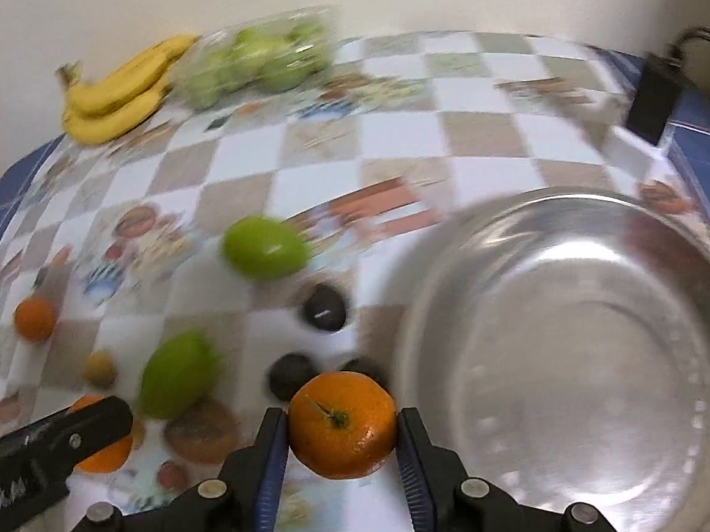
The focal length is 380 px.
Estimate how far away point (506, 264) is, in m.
0.193
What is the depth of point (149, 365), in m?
0.187
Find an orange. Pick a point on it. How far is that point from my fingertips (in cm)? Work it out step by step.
Where the fingertips would meet: pixel (341, 426), depth ≈ 12.9 cm
Orange: pixel (341, 416), depth ≈ 11.1 cm
Ahead = object depth - fingertip depth = 11.1 - 12.9 = -1.8 cm
Right of the fingertips ≈ 0.0 cm
Down from the fingertips ≈ -0.8 cm
Total distance = sqrt(ahead^2 + right^2 + down^2) = sqrt((-1.8)^2 + 0.0^2 + (-0.8)^2) = 2.0 cm
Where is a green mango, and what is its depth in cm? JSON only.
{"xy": [263, 248], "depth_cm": 20.4}
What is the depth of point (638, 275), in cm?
17.7
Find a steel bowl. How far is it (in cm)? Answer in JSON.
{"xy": [575, 347], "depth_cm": 17.4}
